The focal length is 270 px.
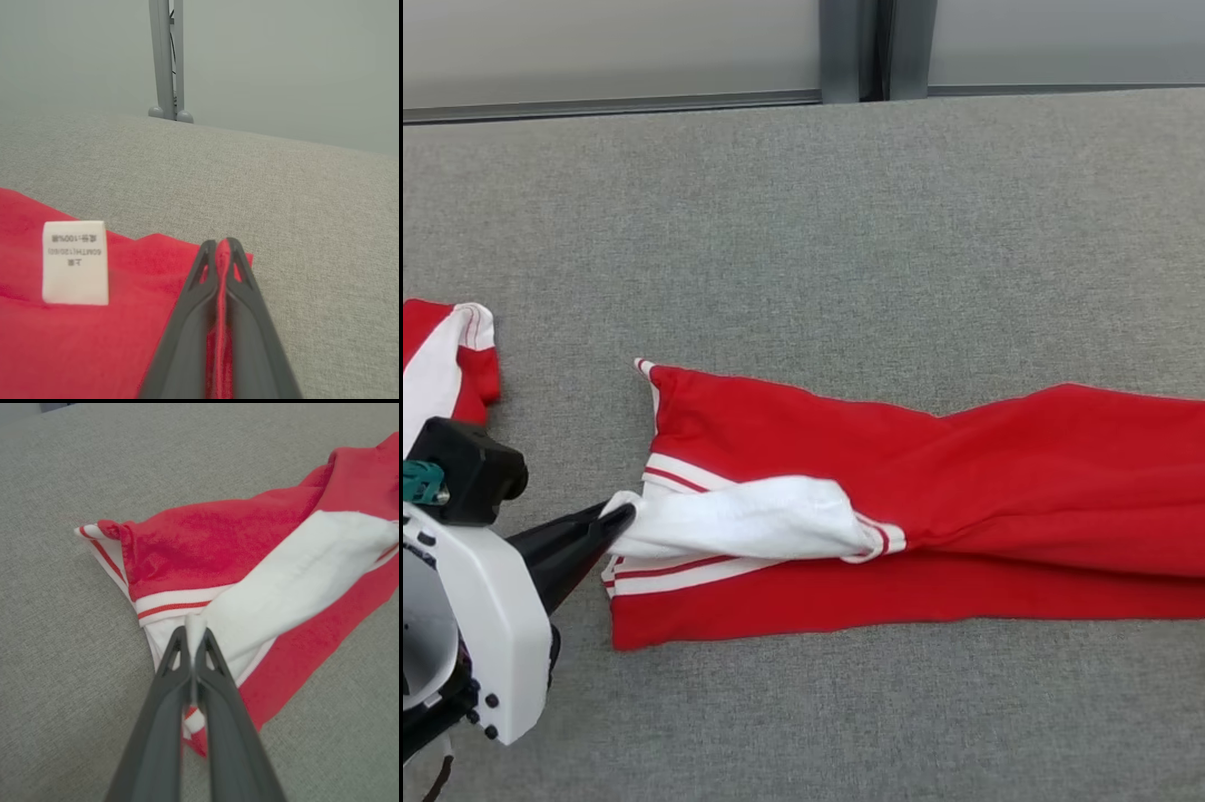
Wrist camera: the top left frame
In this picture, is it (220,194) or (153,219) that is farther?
(220,194)

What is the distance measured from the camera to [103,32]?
1.971 ft

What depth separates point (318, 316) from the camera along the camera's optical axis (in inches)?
6.00

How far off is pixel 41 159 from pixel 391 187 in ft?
1.10

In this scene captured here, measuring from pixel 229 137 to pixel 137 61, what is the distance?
1.320ft

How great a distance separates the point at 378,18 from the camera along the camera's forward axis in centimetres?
45.9

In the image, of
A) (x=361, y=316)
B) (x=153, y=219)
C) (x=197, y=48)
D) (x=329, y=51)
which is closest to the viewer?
(x=361, y=316)

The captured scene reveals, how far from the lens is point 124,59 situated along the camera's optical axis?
2.043ft

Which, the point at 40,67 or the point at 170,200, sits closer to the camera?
the point at 170,200

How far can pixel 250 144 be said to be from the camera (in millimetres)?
319

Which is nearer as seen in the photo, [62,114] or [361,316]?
[361,316]

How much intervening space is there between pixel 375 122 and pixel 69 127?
56.7 centimetres

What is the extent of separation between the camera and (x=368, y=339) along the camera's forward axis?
0.472 feet

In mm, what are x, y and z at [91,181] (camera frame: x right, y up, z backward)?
(-89, 14, -233)

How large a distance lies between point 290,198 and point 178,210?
0.10 metres

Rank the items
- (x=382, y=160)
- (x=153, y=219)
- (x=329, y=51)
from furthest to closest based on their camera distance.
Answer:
(x=329, y=51), (x=382, y=160), (x=153, y=219)

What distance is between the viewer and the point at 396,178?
278 mm

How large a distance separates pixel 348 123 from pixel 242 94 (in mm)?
234

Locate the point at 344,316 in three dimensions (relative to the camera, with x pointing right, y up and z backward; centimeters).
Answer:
(8.7, -7.0, -15.3)

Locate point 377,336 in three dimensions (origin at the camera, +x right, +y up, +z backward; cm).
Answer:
(10.3, -7.9, -14.6)

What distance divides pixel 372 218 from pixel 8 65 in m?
0.85

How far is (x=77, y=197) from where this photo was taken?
0.711 feet

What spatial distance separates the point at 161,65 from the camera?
0.61 meters
